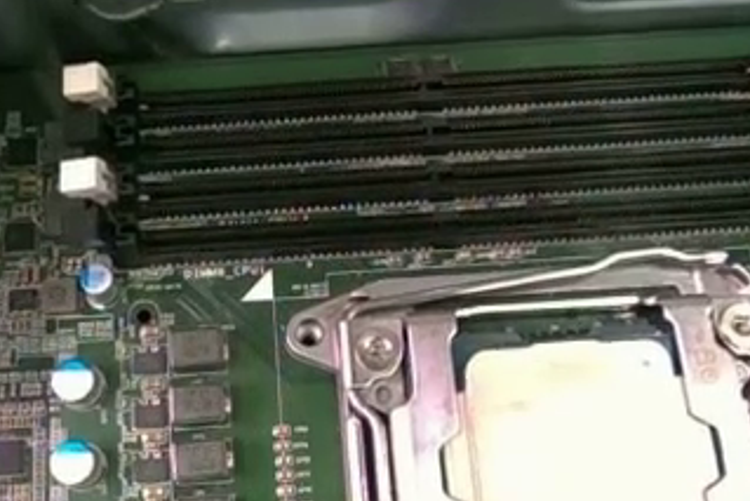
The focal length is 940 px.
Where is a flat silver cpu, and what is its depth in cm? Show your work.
Pixel: (579, 455)
Edge pixels: (471, 468), (718, 461)
Span in the image = sqrt((718 - 471)^2 + (468 - 461)^2) = 247 px
True span ≈ 4.4 cm
Depth = focal length * true span / span in the image = 940 * 4.4 / 247 = 16.7 cm
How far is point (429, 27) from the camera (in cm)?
20.0
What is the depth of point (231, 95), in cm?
19.7
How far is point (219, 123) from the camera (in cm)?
19.5
